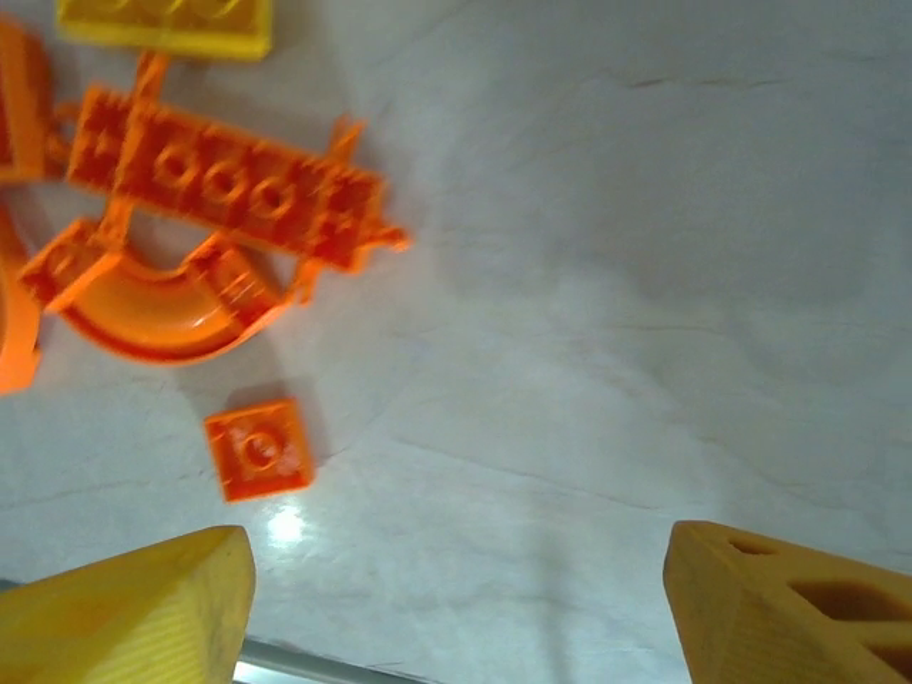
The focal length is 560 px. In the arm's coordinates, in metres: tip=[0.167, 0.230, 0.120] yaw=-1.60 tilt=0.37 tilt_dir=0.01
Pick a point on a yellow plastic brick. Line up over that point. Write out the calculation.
Yellow plastic brick: at (217, 29)
Going straight down, the gripper lands at: (461, 411)
Gap right in the picture ~ -0.073 m
Gap up in the picture ~ 0.124 m
Picture right, in the arm's axes = (cos(yaw), sin(yaw)) = (cos(-1.60), sin(-1.60)) = (-0.029, -1.000)
Picture up, in the arm's axes = (-sin(yaw), cos(yaw)) = (1.000, -0.029)
Move = gap right * picture right + gap up * picture up = -0.073 * (-0.029, -1.000) + 0.124 * (1.000, -0.029) = (0.126, 0.069) m
Target = tip + move = (0.167, 0.230) + (0.126, 0.069) = (0.293, 0.299) m
Length of the move = sqrt(0.126**2 + 0.069**2) = 0.144 m
Lined up before moving (within 0.02 m)? 0.144 >= 0.02, so no
